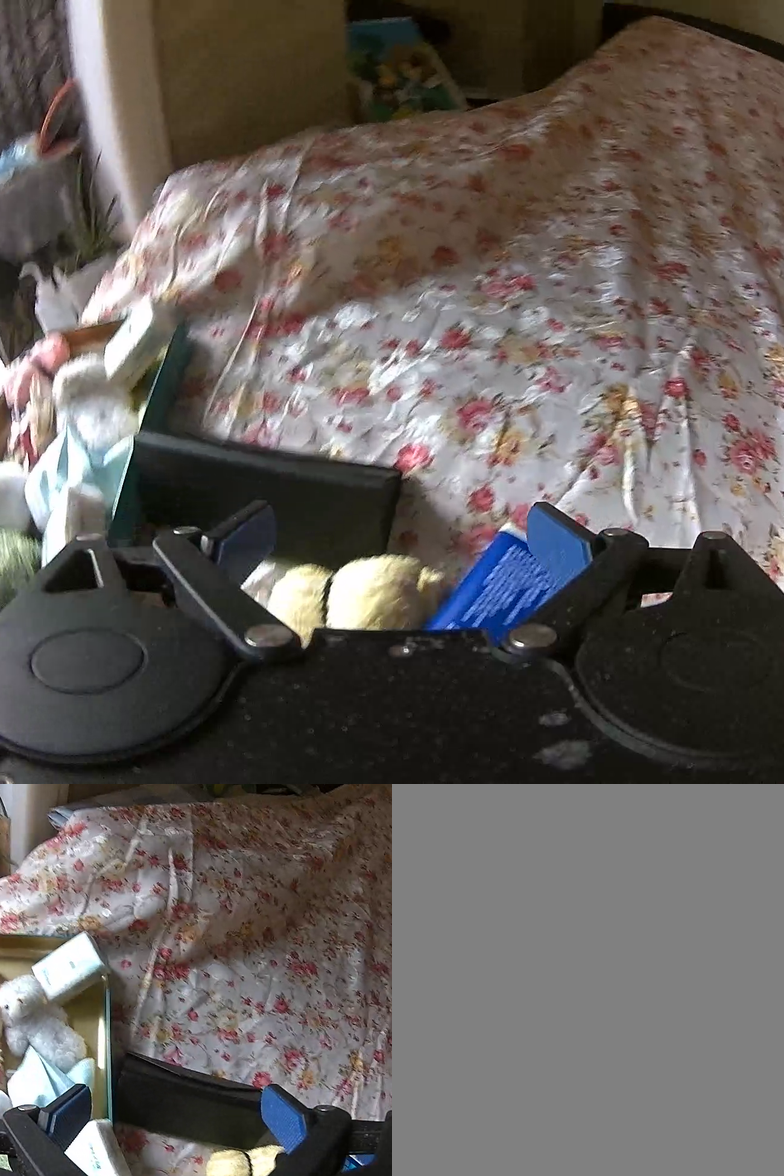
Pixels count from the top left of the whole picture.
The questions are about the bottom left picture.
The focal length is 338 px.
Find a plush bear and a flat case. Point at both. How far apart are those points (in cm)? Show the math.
Plush bear: at (36, 1020), depth ≈ 30.9 cm
Flat case: at (185, 1101), depth ≈ 30.6 cm
Offset across the image ≈ 16.3 cm
Depth offset = 30.9 - 30.6 = 0.3 cm
Straight-line distance = √(offset across the image² + depth offset²) = √(16.3² + 0.3²) = 16.3 cm
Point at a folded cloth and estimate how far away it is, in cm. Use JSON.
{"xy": [40, 1078], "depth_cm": 26.7}
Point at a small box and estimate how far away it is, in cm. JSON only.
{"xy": [70, 972], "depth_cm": 33.3}
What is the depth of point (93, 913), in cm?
38.5
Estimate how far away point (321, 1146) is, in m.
0.075
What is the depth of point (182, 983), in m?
0.414
